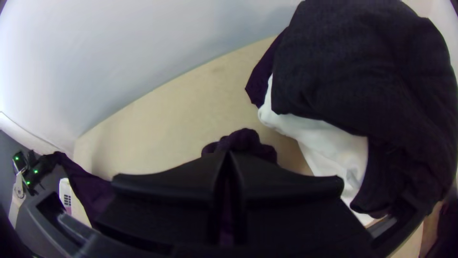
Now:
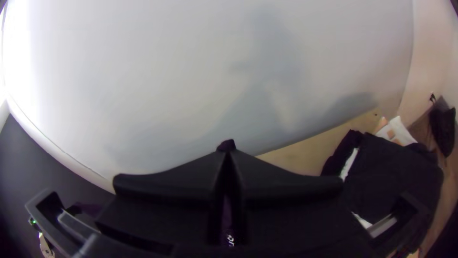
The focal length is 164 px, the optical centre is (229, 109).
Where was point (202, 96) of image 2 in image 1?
[112, 6]
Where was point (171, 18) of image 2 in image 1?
out of view
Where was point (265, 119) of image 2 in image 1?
[181, 29]
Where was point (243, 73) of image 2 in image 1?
out of view
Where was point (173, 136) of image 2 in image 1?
[92, 65]
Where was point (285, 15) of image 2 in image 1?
out of view
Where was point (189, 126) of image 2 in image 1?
[104, 48]
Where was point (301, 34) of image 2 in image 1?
out of view
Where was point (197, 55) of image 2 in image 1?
out of view
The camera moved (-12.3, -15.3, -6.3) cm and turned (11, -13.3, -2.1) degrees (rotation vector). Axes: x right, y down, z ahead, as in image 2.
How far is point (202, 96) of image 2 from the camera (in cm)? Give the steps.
Same point in image 1: (112, 6)
Lens distortion: too large to triangulate
Depth by eye ≈ 39.6 cm
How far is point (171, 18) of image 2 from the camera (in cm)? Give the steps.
Same point in image 1: out of view, so can't triangulate
Depth by eye ≈ 25.7 cm
